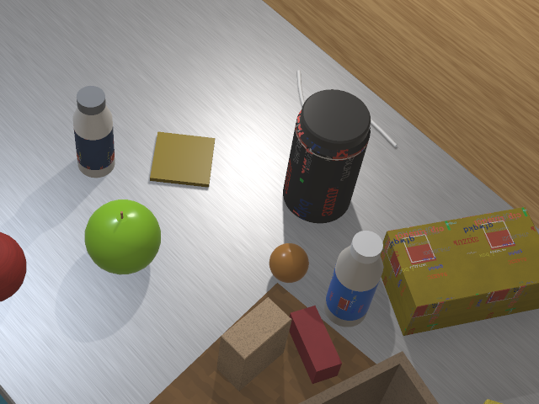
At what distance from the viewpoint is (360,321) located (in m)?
1.01

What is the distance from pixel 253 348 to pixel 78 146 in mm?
317

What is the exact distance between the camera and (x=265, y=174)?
3.649 ft

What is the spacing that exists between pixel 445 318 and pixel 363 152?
0.20 meters

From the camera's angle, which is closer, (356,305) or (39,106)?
(356,305)

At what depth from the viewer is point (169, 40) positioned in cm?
121.8

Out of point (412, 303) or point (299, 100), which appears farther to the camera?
point (299, 100)

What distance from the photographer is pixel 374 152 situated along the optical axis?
1147mm

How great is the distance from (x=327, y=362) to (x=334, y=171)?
198 millimetres

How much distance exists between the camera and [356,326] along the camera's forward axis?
3.315 ft

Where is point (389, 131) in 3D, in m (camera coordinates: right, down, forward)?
(0.148, -0.087, 1.168)

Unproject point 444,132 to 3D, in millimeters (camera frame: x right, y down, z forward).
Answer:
(247, -98, 1343)

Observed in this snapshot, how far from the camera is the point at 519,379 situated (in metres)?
0.99

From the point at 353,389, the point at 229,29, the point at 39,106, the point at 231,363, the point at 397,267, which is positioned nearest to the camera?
the point at 353,389

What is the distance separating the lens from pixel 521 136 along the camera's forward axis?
1.23 meters

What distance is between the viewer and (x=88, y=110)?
1.00m

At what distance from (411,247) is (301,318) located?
13.8 cm
